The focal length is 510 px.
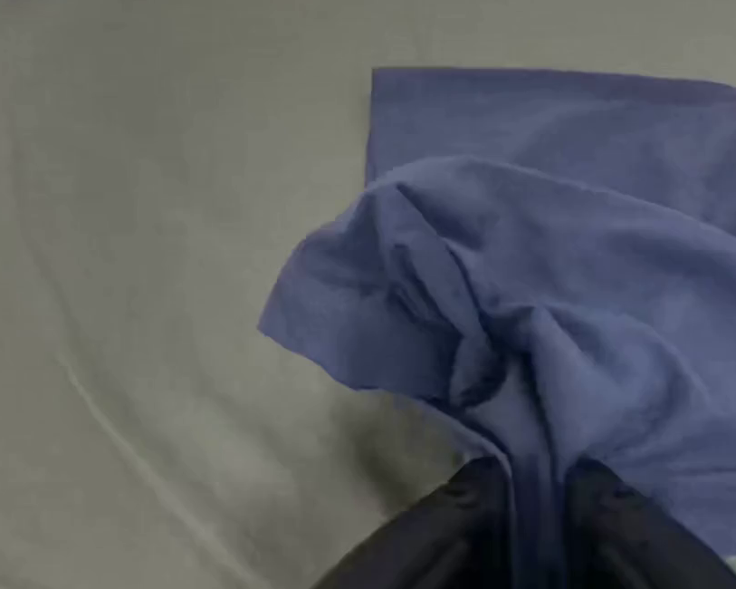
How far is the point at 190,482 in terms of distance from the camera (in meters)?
0.17

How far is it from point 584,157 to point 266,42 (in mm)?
262

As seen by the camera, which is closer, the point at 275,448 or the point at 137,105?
the point at 275,448

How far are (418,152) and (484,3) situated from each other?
0.819ft

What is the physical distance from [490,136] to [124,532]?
24.5 centimetres

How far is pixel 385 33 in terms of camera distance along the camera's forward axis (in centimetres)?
36.5

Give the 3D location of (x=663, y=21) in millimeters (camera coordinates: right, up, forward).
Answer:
(275, 273, 396)

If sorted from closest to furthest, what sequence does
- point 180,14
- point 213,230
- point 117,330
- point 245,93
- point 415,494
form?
point 415,494, point 117,330, point 213,230, point 245,93, point 180,14

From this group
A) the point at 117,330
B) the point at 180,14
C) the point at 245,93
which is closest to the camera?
the point at 117,330

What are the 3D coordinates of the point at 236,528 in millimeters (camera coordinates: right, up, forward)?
(-49, -78, 165)

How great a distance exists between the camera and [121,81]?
0.35 m

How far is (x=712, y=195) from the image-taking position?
0.21 m

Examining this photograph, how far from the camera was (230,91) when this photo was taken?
322 millimetres

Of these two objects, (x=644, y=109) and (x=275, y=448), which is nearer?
(x=275, y=448)

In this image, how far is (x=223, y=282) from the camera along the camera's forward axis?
22.7cm

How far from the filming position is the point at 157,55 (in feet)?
1.21

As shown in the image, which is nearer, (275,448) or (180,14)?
(275,448)

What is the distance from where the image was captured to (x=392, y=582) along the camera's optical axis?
0.231 ft

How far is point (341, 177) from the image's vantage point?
0.855ft

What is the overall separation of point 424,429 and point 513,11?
37.9 centimetres

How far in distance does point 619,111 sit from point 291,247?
0.20m

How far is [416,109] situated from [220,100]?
5.18 inches

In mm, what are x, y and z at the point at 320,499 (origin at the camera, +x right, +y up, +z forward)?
(-19, -68, 168)
